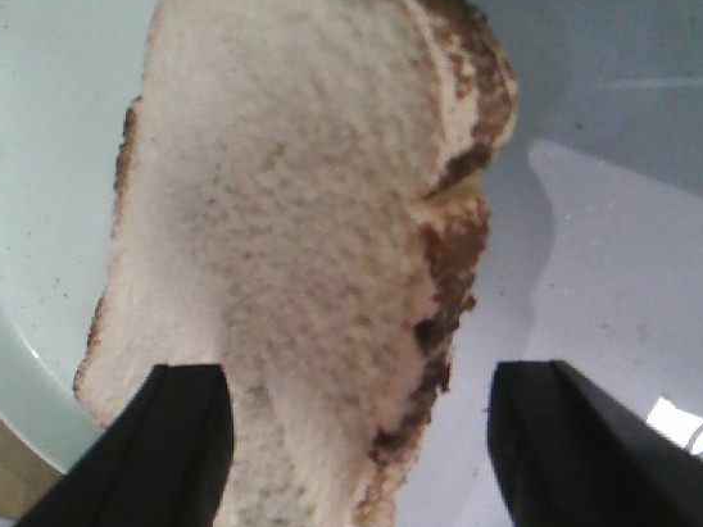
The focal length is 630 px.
Check whether the distance from the camera to the spot at pixel x=93, y=275 is below 4 inches. -> No
Depth estimate for the spot at pixel x=339, y=190, please. Roughly is fine. -> The spot at pixel x=339, y=190 sits about 5 inches away.
Estimate the camera's range to the spot at pixel x=595, y=90. Roughly is fine. -> 5 inches.
The spot at pixel x=148, y=58 is how far from the camera? Roughly is fine. -> I'd estimate 6 inches.
Which one is deeper in the image, the spot at pixel x=54, y=457 or the spot at pixel x=357, y=49? -> It would be the spot at pixel x=54, y=457.
So how far away from us is the spot at pixel x=53, y=441 in this picture? Roughly is fine. -> 8 inches.
Next, the distance between the spot at pixel x=54, y=457 and the spot at pixel x=357, y=49. Roughly is fine. -> 7 inches
